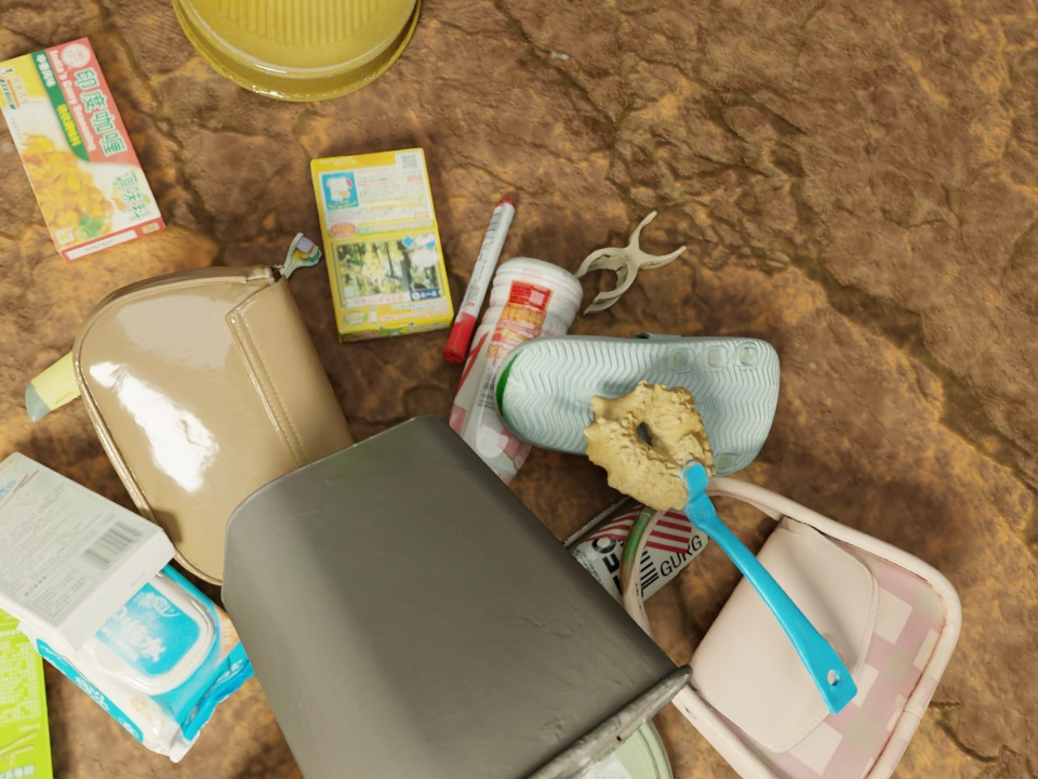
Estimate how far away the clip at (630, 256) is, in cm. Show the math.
Edges: (589, 314), (682, 246)
Actual span parallel to the image plane ≈ 9.0 cm
Span in the image = sqrt((682 - 589)^2 + (314 - 246)^2) = 115 px
Focal length ≈ 990 px
Depth = focal length * actual span / span in the image = 990 * 9.0 / 115 = 77.5 cm
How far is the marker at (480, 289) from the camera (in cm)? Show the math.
Edges: (508, 197), (451, 363)
Actual span parallel to the image plane ≈ 13.2 cm
Span in the image = sqrt((508 - 451)^2 + (363 - 197)^2) = 176 px
Depth = focal length * actual span / span in the image = 990 * 13.2 / 176 = 74.2 cm
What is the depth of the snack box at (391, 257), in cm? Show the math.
Edges: (364, 154), (396, 336)
Actual span parallel to the image plane ≈ 14.0 cm
Span in the image = sqrt((396 - 364)^2 + (336 - 154)^2) = 185 px
Depth = focal length * actual span / span in the image = 990 * 14.0 / 185 = 74.9 cm
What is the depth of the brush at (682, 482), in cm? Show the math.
Edges: (644, 382), (833, 714)
Actual span parallel to the image plane ≈ 24.7 cm
Span in the image = sqrt((833 - 644)^2 + (714 - 382)^2) = 382 px
Depth = focal length * actual span / span in the image = 990 * 24.7 / 382 = 64.0 cm
